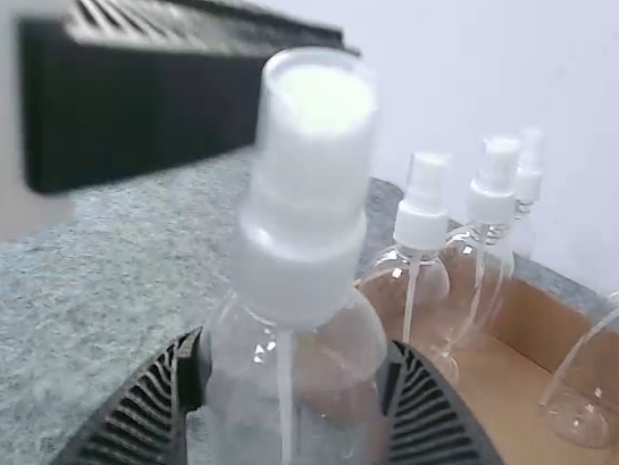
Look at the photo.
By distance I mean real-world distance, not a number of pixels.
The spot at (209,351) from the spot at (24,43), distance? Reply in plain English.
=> My estimate is 76mm.
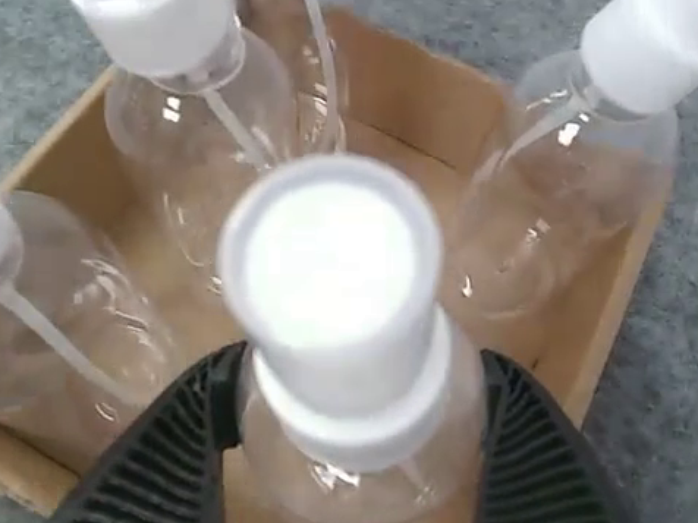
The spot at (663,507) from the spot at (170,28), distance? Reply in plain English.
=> My estimate is 189mm.
